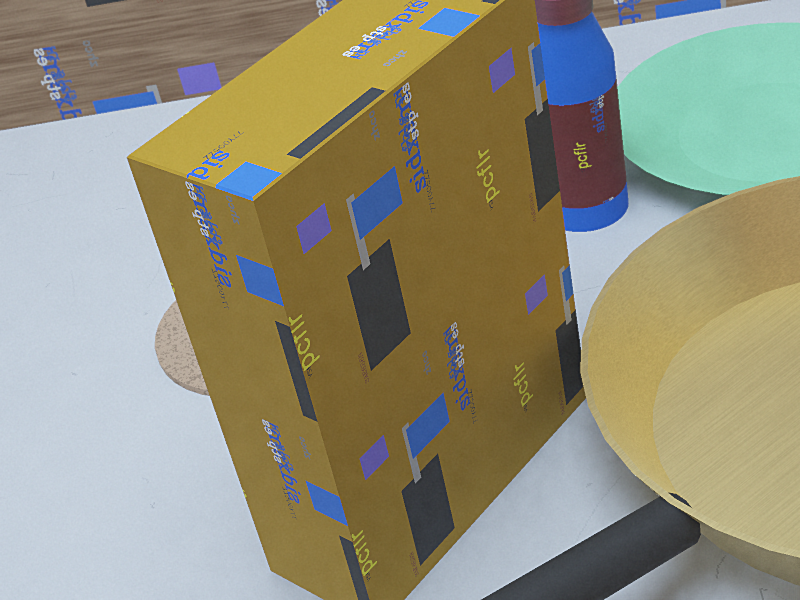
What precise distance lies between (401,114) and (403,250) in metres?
0.051

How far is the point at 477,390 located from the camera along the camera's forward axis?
584 millimetres

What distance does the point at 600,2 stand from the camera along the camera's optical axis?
1215mm

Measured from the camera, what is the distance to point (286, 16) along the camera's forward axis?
3.990 feet

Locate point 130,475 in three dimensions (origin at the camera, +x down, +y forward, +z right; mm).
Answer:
(80, 672, -123)

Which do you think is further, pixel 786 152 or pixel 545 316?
pixel 786 152

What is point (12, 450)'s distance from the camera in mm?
701

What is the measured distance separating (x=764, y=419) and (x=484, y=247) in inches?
6.14

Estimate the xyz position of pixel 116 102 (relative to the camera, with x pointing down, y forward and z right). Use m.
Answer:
(-0.169, 1.263, -0.243)

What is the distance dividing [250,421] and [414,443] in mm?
64

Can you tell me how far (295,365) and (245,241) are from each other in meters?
0.051

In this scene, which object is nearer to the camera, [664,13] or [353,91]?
[353,91]

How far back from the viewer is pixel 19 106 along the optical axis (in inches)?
49.72

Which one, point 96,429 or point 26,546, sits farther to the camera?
point 96,429

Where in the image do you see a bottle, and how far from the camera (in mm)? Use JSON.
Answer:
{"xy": [583, 114], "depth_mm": 711}

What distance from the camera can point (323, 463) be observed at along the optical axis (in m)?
0.523

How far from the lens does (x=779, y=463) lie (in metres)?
0.603

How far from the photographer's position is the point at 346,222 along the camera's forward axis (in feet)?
1.603
